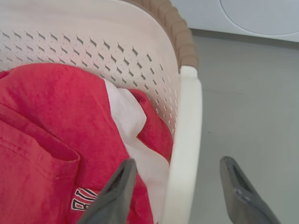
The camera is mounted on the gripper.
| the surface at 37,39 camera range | 20.3 cm |
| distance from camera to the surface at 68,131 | 18.7 cm |
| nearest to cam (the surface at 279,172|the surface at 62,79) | the surface at 62,79 |
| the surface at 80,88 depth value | 19.0 cm |
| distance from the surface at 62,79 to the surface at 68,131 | 4.5 cm |
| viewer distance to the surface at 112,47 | 18.1 cm |
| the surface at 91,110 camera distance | 18.2 cm |
